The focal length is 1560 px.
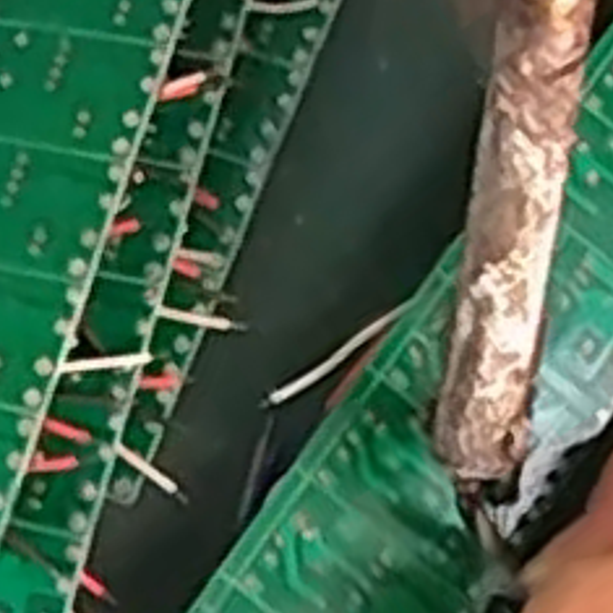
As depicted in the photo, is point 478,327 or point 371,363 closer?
point 478,327

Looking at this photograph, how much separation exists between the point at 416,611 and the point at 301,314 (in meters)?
0.056

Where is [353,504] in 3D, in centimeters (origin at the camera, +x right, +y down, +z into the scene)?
(0.7, 3.2, 25.6)

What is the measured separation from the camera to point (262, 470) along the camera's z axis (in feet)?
0.884

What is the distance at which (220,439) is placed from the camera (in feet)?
0.890

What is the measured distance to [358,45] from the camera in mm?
299

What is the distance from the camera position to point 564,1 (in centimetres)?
21.4

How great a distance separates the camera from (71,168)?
0.239 m

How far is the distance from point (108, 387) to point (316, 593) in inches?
1.85

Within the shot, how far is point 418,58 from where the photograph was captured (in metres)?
0.299

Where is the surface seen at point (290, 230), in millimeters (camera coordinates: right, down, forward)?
(-3, -14, 288)

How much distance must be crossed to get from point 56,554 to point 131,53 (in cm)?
7.8

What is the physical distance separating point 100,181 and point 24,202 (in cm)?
1.2

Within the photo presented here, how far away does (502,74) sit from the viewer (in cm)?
21.8

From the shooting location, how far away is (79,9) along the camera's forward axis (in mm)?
249

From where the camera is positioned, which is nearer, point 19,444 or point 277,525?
point 19,444

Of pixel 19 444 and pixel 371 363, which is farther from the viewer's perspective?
pixel 371 363

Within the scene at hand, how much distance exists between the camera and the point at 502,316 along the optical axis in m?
0.226

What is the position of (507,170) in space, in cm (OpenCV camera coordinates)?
(2.8, -1.9, 22.0)

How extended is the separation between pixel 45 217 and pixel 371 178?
75mm
